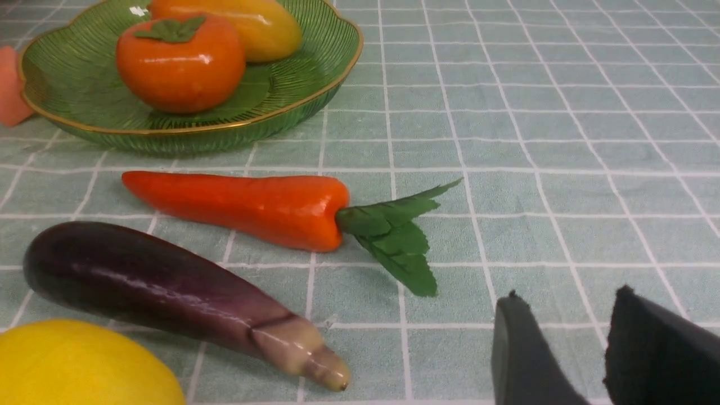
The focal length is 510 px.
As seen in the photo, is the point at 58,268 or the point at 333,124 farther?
the point at 333,124

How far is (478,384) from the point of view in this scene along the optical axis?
0.232m

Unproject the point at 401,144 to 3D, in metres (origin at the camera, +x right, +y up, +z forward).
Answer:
(0.022, 0.048, 0.366)

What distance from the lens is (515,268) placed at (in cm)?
28.3

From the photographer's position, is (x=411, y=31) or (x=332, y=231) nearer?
(x=332, y=231)

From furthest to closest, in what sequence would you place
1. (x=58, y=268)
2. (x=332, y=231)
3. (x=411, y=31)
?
(x=411, y=31)
(x=332, y=231)
(x=58, y=268)

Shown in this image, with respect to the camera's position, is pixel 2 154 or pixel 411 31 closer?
pixel 2 154

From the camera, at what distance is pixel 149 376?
0.596 feet

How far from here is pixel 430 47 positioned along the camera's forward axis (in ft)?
1.581

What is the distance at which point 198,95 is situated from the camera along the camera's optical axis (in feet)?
1.182

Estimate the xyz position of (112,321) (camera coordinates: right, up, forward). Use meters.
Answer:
(-0.128, -0.054, 0.254)

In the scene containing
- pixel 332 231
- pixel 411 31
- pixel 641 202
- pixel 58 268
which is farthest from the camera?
pixel 411 31

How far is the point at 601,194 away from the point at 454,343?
0.154m

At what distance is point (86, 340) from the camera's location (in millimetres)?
178

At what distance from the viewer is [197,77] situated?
35.1 cm

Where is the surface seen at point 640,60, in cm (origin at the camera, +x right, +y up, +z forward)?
(24.5, 13.7, 46.5)

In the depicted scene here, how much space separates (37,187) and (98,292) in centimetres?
14.2

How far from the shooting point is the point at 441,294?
0.269 metres

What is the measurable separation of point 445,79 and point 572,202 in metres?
0.170

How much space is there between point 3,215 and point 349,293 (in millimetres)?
219

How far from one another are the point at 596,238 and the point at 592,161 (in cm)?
7.5

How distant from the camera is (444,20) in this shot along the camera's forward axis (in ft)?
1.730

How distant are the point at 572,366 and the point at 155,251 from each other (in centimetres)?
20.2
